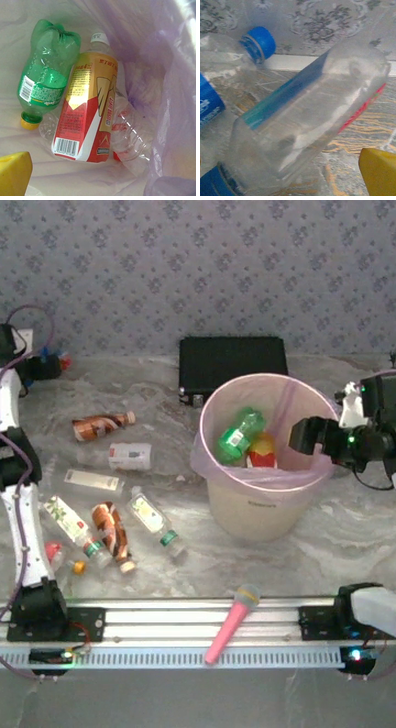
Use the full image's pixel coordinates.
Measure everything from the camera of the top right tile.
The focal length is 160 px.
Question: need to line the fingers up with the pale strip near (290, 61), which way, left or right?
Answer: Right for the pale strip near (290, 61).

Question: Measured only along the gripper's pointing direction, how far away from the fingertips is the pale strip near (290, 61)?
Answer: Looks like 0.107 m.

